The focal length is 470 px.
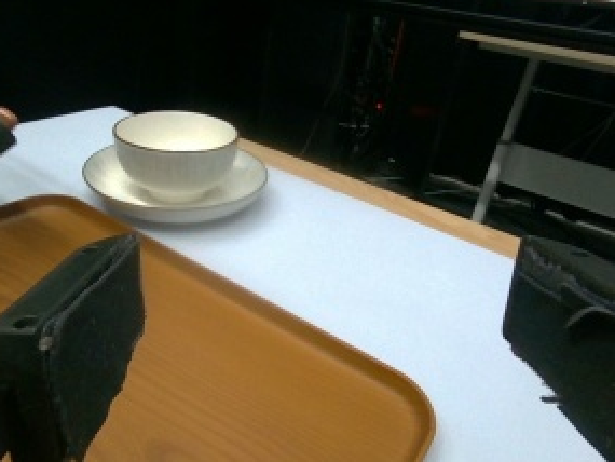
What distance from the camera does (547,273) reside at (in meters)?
0.087

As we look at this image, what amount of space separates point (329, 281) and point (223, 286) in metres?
0.090

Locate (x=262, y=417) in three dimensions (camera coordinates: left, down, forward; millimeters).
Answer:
(25, 103, 255)

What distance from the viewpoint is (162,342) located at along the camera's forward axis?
292 millimetres

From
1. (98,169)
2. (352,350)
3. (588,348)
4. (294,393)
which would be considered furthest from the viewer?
(98,169)

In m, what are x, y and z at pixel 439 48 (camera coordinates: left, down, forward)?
(-0.517, -0.721, 1.899)

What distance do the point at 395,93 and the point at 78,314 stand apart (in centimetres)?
209.3

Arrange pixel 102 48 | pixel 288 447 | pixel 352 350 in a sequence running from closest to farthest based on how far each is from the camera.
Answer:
pixel 288 447, pixel 352 350, pixel 102 48

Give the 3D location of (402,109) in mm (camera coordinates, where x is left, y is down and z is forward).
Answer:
(-403, -521, 2045)

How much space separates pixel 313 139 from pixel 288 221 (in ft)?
4.384

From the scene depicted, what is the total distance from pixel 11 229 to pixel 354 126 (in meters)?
1.811

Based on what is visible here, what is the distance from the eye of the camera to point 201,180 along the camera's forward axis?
421mm

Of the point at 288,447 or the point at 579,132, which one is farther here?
the point at 579,132

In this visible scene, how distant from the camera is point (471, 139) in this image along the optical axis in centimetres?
194.3

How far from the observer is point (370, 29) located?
1.950m

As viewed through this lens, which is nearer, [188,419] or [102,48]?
[188,419]

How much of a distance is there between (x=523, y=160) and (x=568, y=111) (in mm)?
255

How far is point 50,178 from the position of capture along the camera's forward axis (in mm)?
471

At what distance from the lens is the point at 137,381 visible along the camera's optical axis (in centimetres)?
26.2

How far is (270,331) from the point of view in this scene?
0.316 metres

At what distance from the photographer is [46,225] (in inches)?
15.28

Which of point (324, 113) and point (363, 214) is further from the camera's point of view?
point (324, 113)

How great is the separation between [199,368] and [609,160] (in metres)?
1.865
